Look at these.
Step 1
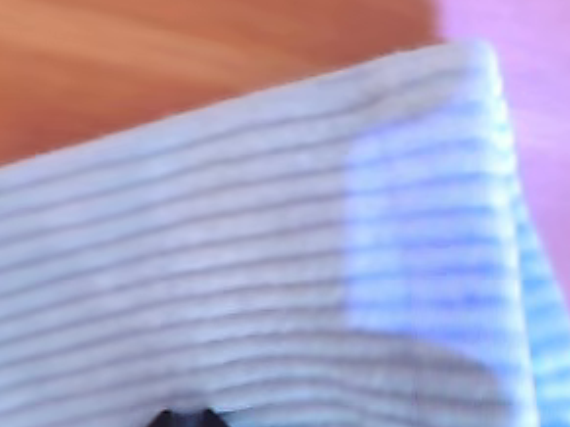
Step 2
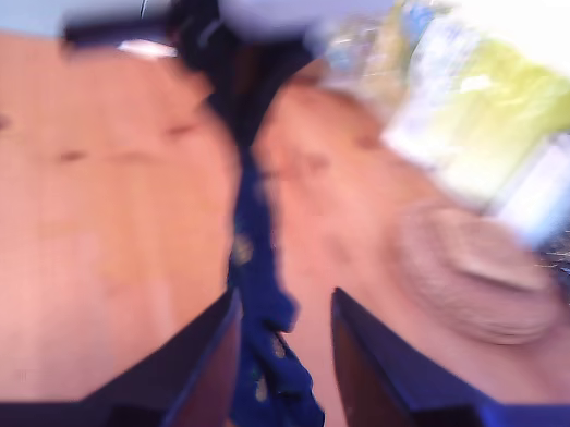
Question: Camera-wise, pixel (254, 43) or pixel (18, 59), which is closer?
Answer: Pixel (254, 43)

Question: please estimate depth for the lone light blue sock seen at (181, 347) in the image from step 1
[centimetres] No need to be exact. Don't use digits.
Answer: Thirteen centimetres

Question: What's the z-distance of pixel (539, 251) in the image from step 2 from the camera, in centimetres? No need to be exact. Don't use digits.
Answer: Sixty-four centimetres

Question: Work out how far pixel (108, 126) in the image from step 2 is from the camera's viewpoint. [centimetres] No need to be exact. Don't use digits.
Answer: Fifty-five centimetres

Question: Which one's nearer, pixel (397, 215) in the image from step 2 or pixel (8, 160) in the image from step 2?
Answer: Pixel (8, 160) in the image from step 2

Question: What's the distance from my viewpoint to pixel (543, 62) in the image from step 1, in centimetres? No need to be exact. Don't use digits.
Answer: Fourteen centimetres

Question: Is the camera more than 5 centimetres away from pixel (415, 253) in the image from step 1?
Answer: Yes

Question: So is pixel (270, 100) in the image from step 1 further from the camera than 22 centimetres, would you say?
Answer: No

